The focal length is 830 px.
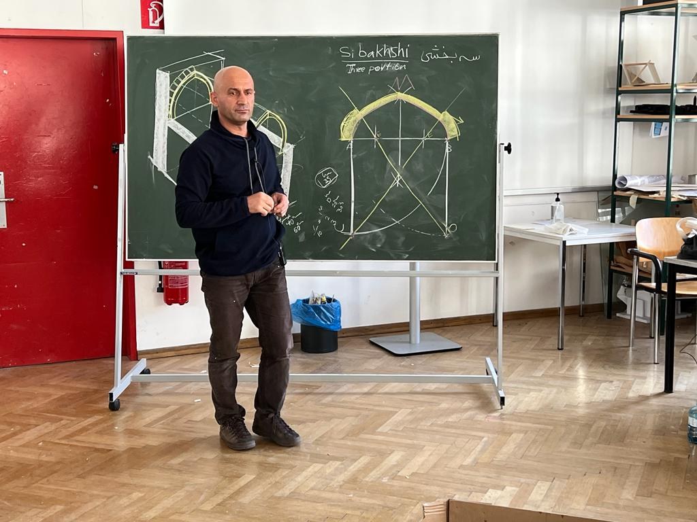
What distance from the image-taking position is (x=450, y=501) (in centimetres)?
164

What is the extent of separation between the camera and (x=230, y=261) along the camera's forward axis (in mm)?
3566

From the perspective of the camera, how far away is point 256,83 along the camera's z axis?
4.39 m

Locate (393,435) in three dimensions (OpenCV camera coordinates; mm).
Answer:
(211, 828, 3930)

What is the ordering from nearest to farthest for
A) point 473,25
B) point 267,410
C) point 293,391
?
point 267,410
point 293,391
point 473,25

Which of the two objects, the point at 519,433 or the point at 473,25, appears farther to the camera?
the point at 473,25

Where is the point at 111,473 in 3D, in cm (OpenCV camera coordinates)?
(-100, 90, 350)

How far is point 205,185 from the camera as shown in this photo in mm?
3482

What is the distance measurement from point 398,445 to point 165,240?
1683 mm

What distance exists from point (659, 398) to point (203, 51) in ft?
10.0

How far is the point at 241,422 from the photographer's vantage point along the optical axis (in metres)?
3.81

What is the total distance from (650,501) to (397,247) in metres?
1.84

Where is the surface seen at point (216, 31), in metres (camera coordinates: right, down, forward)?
(-0.83, -1.46, 5.25)

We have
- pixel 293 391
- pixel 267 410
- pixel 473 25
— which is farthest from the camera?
pixel 473 25

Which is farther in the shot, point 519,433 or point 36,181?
point 36,181

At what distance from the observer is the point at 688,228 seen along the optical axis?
504 centimetres

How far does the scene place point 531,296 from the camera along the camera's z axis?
643cm

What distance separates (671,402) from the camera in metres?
4.38

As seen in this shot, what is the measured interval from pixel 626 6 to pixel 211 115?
3.88m

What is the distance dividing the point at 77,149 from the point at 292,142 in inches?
60.7

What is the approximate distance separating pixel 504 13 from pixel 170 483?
13.8ft

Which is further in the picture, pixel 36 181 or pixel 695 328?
pixel 695 328

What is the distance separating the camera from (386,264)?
233 inches
